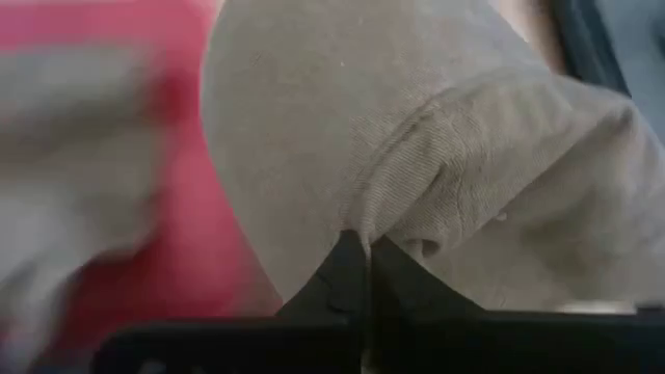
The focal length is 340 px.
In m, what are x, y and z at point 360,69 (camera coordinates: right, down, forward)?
(0.011, -0.043, 0.119)

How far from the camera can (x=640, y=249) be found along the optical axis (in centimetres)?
14.6

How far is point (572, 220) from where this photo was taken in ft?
0.481

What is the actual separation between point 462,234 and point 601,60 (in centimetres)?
23.7

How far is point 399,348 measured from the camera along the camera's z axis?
66 mm

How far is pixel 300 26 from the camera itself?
12.8cm

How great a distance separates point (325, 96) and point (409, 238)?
2.27 inches

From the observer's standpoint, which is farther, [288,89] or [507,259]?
[507,259]

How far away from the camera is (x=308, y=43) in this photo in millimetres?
125

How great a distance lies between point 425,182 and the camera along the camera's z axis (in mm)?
108

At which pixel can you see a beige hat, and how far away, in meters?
[417,156], 0.105 meters

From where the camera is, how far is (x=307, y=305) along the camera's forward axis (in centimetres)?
6.1

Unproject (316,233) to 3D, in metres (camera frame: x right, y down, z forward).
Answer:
(-0.005, 0.016, 0.120)

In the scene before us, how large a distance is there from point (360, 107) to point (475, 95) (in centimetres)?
4.0

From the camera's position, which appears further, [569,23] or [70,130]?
[569,23]

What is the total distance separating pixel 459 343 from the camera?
0.140 feet

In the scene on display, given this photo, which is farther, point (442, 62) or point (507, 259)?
point (507, 259)

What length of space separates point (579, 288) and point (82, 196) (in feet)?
0.873
